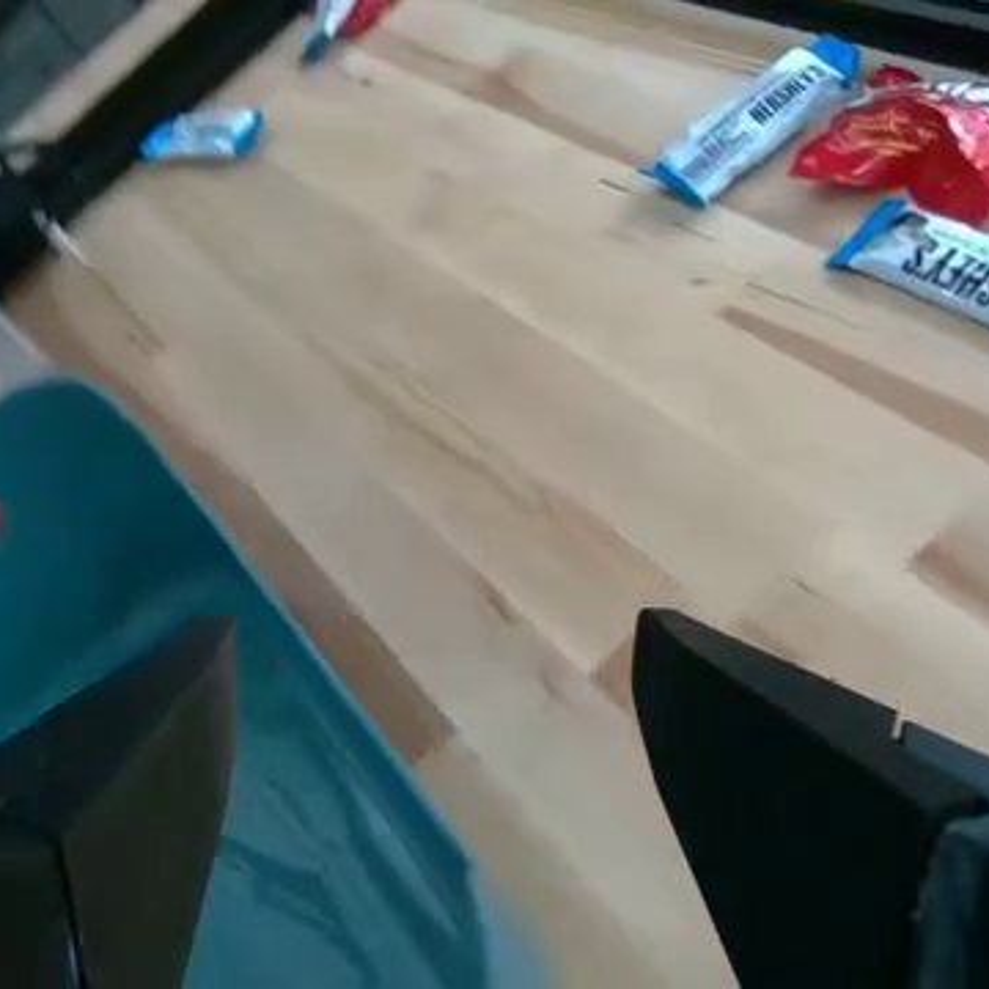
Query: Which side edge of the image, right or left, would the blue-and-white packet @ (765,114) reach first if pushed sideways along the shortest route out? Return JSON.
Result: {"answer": "right"}
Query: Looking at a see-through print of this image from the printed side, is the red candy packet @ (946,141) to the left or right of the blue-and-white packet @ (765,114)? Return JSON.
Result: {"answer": "right"}
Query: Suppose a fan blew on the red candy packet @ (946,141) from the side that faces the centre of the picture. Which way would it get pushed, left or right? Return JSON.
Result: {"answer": "right"}
